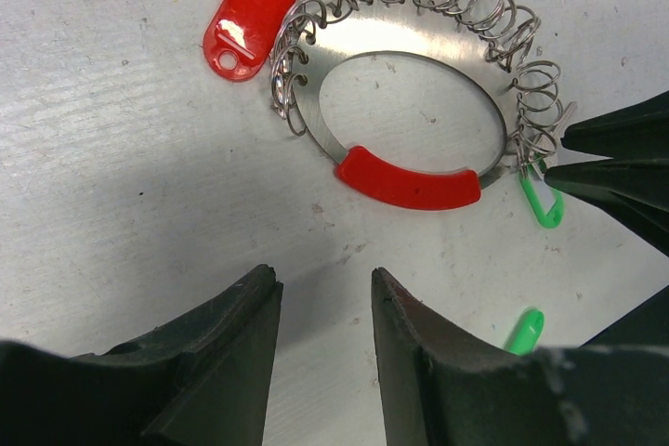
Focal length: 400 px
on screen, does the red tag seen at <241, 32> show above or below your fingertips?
Above

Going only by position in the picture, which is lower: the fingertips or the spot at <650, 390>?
The spot at <650, 390>

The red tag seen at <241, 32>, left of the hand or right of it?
left

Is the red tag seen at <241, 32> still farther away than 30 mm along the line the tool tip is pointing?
Yes

